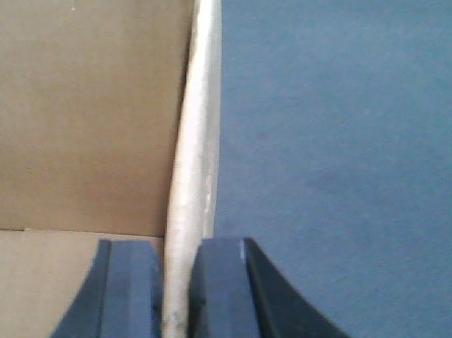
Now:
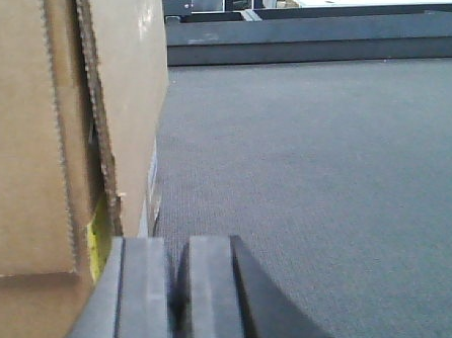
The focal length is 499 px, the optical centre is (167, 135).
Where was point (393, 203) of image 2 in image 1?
[430, 281]
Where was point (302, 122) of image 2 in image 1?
[352, 114]
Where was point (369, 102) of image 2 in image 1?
[431, 79]
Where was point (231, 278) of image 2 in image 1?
on the gripper
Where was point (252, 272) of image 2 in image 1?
on the gripper
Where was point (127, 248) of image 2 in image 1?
on the gripper
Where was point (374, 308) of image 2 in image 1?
out of view
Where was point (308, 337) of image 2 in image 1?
on the gripper
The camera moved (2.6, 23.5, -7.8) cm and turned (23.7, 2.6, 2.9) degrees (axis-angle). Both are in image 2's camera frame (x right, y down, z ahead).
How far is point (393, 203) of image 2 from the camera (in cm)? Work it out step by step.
In image 1: (430, 281)
Lens distortion: small
With the camera's turn undone = (430, 281) rotated by (-23.7, -2.6, -2.9) degrees = (475, 527)
Parallax in y = 527 - 203 = 324 px
Pixels from centre = 527 - 135 = 392 px
Depth = (focal length × move down - pixels from centre × move ahead) / parallax = (499 × 23.5 - 392 × (-7.8)) / 324 = (11726.5 - (-3057.6)) / 324 = 14784.1 / 324 = 45.6 cm
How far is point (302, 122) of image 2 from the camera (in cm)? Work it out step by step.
In image 1: (352, 114)
Lens distortion: small
With the camera's turn undone = (352, 114) rotated by (-23.7, -2.6, -2.9) degrees = (342, 318)
Parallax in y = 318 - 122 = 196 px
Pixels from centre = 318 - 135 = 183 px
Depth = (focal length × move down - pixels from centre × move ahead) / parallax = (499 × 23.5 - 183 × (-7.8)) / 196 = (11726.5 - (-1427.4)) / 196 = 13153.9 / 196 = 67.1 cm
